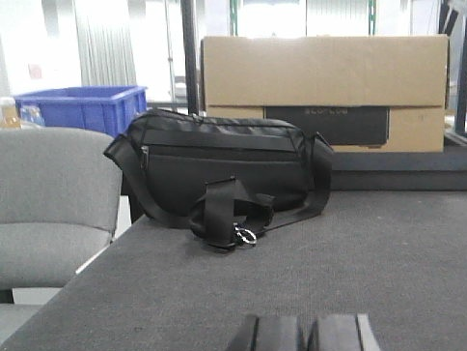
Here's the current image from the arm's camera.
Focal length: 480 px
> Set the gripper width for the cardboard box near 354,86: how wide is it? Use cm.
16.8 centimetres
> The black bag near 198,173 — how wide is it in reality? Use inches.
12.7 inches
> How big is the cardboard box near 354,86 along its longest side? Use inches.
17.3 inches
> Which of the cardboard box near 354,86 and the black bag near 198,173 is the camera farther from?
the cardboard box
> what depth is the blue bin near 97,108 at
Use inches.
53.1 inches
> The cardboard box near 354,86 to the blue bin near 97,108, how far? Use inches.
32.3 inches
